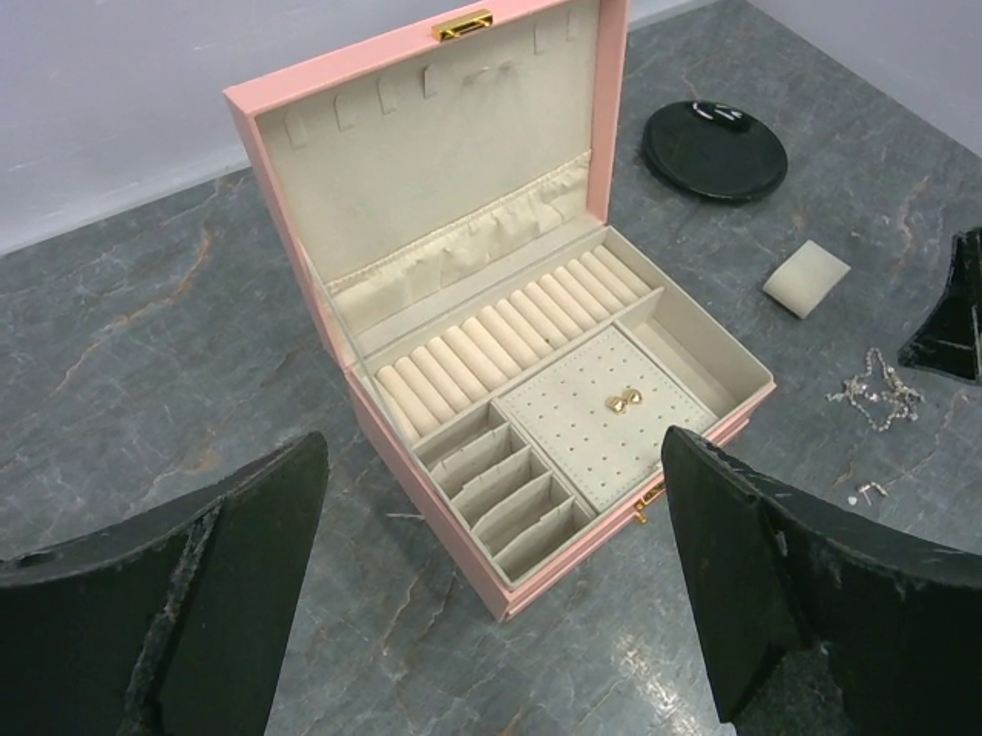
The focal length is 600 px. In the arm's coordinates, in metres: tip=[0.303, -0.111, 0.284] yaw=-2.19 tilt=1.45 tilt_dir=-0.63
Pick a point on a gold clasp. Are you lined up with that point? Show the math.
Gold clasp: pixel (451, 29)
Where the gripper would land, going straight down: (481, 634)
Offset right in the image ~ -0.019 m
Offset up in the image ~ 0.223 m
Image right, in the arm's axes = (cos(yaw), sin(yaw)) = (cos(-2.19), sin(-2.19)) = (-0.580, -0.814)
Image up, in the arm's axes = (-sin(yaw), cos(yaw)) = (0.814, -0.580)
Move = offset right * image right + offset up * image up = -0.019 * (-0.580, -0.814) + 0.223 * (0.814, -0.580) = (0.193, -0.114) m
Target = tip + move = (0.303, -0.111) + (0.193, -0.114) = (0.496, -0.225) m
Length of the move = sqrt(0.193**2 + (-0.114)**2) = 0.224 m
Lined up (within 0.02 m)? 0.224 >= 0.02, so no
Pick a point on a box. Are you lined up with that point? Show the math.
Box: pixel (519, 356)
Where the gripper would land, going straight down: (481, 634)
Offset right in the image ~ 0.024 m
Offset up in the image ~ 0.163 m
Image right, in the arm's axes = (cos(yaw), sin(yaw)) = (cos(-2.19), sin(-2.19)) = (-0.580, -0.814)
Image up, in the arm's axes = (-sin(yaw), cos(yaw)) = (0.814, -0.580)
Move = offset right * image right + offset up * image up = 0.024 * (-0.580, -0.814) + 0.163 * (0.814, -0.580) = (0.119, -0.114) m
Target = tip + move = (0.303, -0.111) + (0.119, -0.114) = (0.422, -0.225) m
Length of the move = sqrt(0.119**2 + (-0.114)**2) = 0.165 m
Lined up (within 0.02 m)? 0.165 >= 0.02, so no
